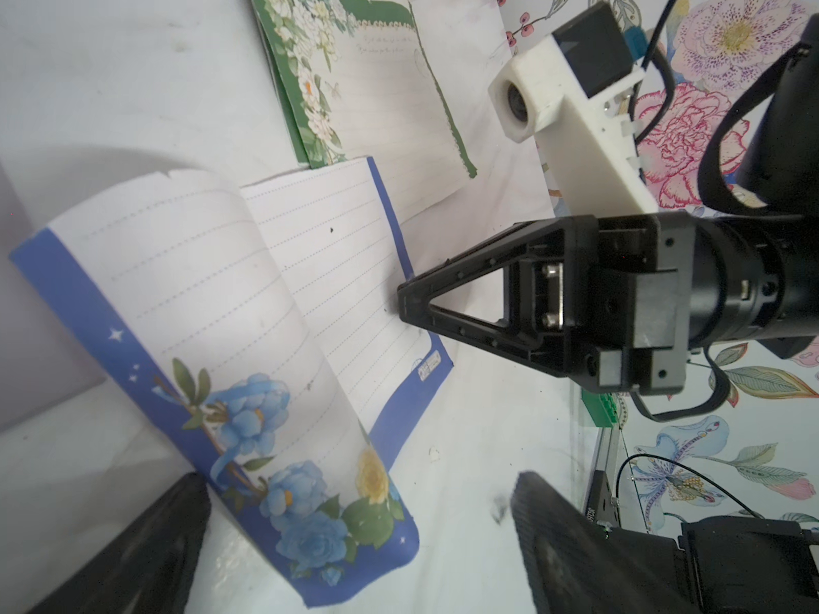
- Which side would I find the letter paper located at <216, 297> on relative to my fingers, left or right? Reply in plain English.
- Relative to my fingers, the letter paper located at <216, 297> is on my left.
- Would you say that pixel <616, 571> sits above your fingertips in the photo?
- No.
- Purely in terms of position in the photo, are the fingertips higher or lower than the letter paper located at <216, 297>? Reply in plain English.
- The fingertips are lower in the photo.
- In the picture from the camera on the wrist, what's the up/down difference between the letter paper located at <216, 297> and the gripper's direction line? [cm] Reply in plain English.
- Aligning the fingers with the letter paper located at <216, 297>, as seen in the wrist camera, takes a vertical move of 4.7 cm up.
